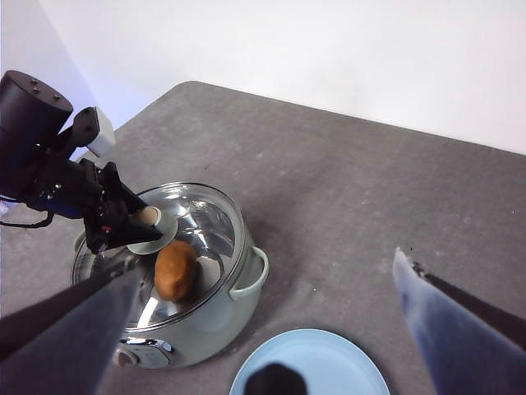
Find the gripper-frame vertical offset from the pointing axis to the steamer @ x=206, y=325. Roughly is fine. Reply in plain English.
Moving 24 cm down aligns it.

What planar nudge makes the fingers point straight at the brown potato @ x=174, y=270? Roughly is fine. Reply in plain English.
13 cm to the left and 21 cm down, roughly.

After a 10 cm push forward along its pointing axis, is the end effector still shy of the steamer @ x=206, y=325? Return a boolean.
true

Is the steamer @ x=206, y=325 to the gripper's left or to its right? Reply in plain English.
Left!

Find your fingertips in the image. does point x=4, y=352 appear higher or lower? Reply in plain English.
Point x=4, y=352 is lower in the image.

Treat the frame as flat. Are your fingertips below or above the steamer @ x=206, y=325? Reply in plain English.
In the frame, the fingertips are above the steamer @ x=206, y=325.

